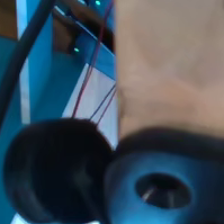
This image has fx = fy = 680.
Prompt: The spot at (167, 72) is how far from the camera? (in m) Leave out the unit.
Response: 0.126

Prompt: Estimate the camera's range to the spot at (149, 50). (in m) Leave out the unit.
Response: 0.123

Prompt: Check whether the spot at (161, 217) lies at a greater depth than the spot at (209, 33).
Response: yes

